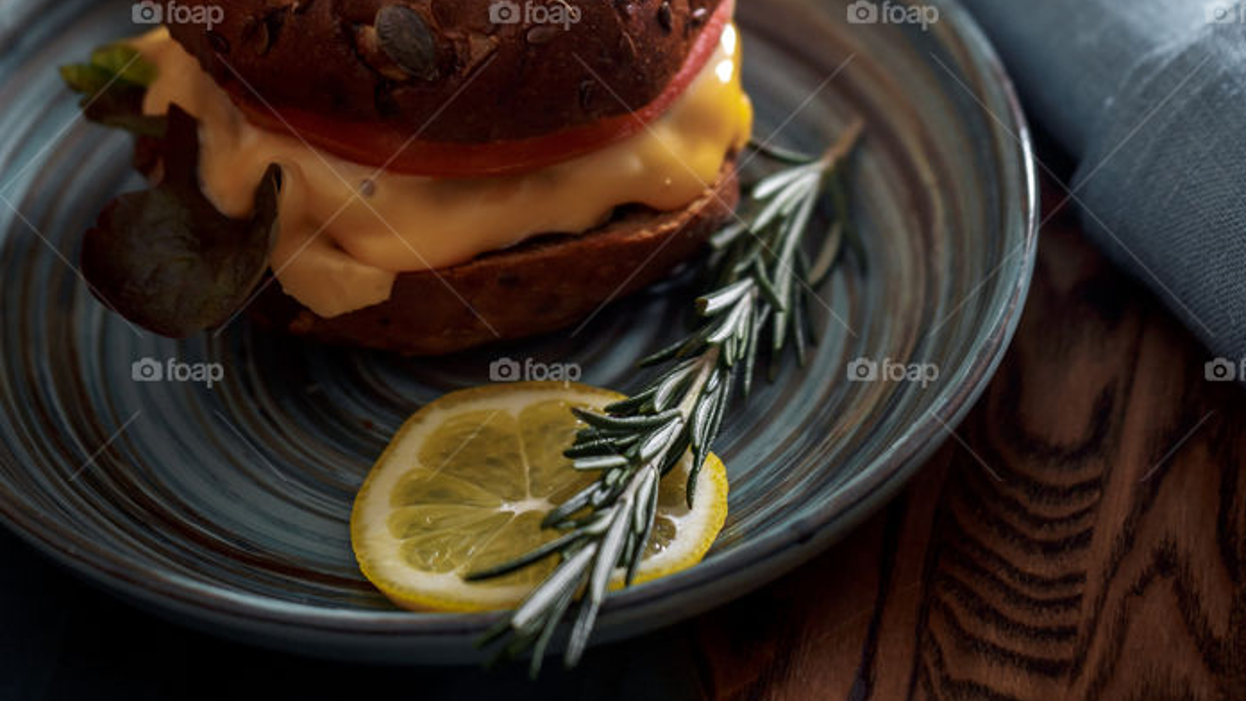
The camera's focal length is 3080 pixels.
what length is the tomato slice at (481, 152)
74 mm.
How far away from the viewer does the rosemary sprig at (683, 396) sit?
485 mm.
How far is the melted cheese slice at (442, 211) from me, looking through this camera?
506 mm.
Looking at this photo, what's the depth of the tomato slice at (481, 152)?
504 mm.
